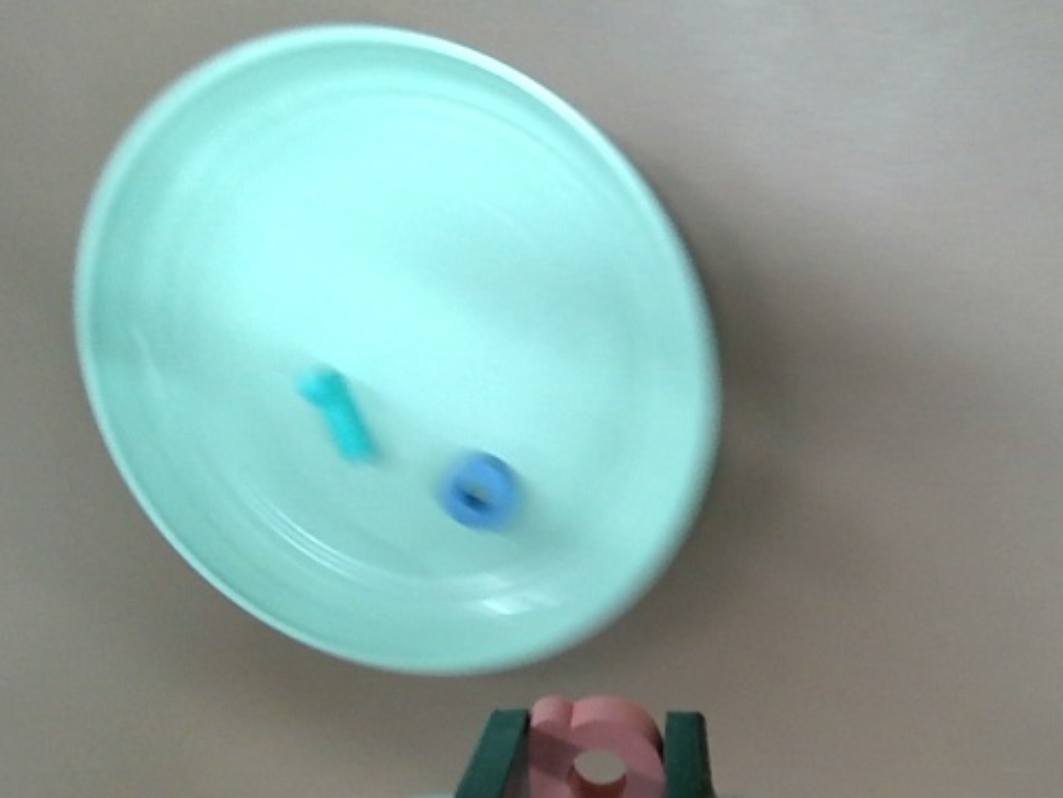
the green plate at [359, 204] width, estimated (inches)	7.8
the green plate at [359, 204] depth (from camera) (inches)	10.2
